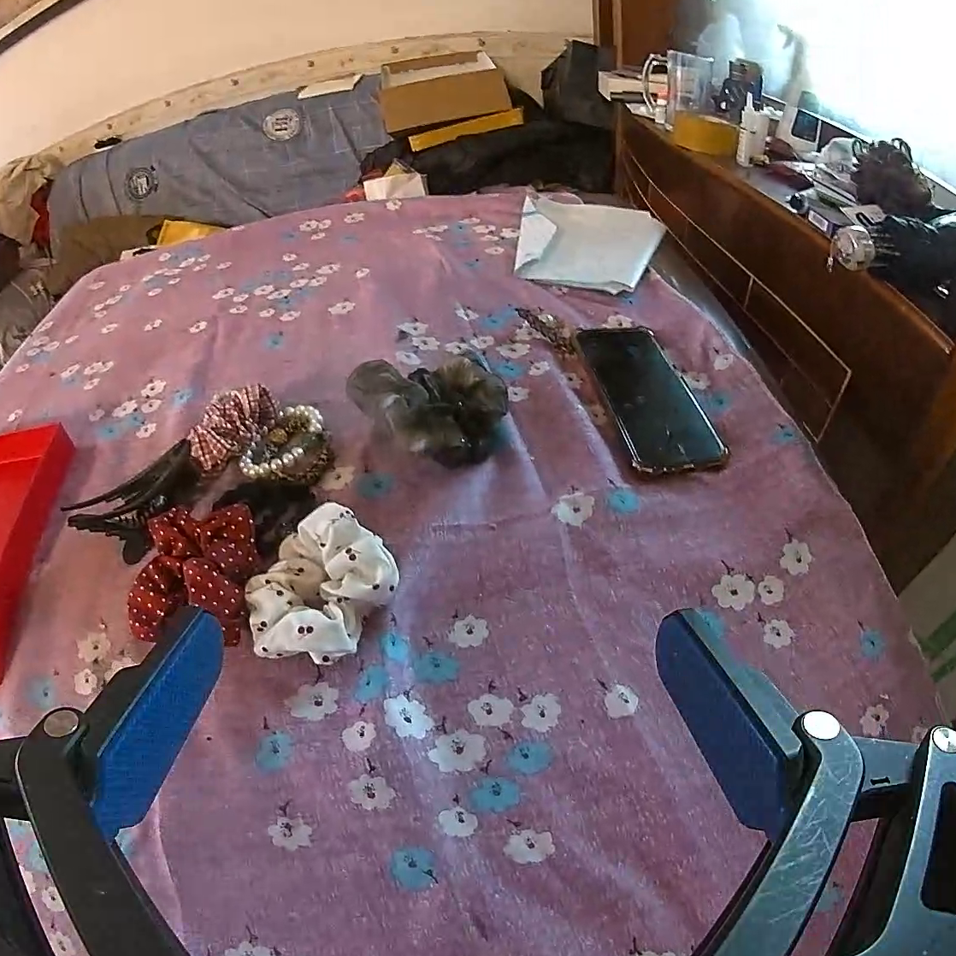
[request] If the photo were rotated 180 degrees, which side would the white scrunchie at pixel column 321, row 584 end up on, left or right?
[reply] right
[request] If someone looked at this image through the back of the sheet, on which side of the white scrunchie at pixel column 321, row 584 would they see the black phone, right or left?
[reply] left
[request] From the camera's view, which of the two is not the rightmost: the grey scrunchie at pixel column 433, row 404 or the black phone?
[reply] the grey scrunchie
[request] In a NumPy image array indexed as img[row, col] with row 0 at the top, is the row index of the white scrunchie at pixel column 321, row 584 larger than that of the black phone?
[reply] yes
